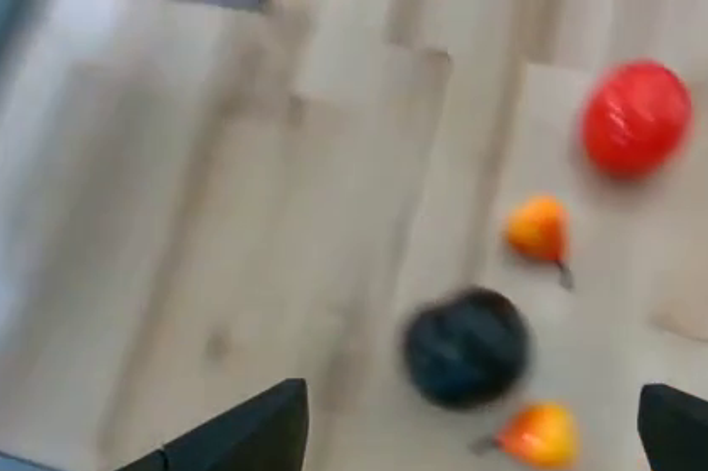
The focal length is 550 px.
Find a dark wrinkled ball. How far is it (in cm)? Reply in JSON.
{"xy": [467, 335], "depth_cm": 22.2}
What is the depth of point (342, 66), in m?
0.324
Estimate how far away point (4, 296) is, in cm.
30.3
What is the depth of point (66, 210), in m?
0.314
